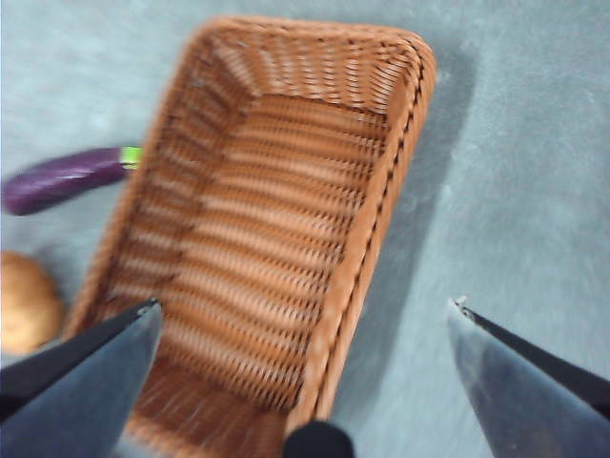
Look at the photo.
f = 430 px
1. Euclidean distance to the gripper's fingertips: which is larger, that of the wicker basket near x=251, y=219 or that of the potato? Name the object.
the potato
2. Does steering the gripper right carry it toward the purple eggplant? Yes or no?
no
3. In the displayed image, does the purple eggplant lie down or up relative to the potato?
up
